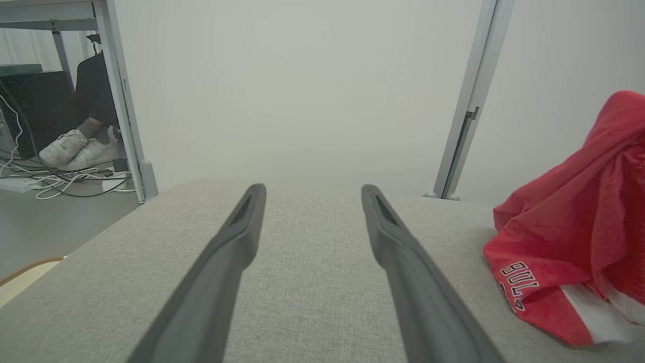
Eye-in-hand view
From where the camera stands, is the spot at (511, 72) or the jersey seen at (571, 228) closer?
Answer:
jersey seen at (571, 228)
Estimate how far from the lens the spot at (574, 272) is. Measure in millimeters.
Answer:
220
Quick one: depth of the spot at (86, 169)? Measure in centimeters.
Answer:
123
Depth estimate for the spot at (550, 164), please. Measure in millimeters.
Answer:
671
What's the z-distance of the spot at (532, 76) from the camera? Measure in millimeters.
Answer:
593
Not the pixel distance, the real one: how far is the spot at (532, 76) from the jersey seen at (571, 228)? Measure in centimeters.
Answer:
55
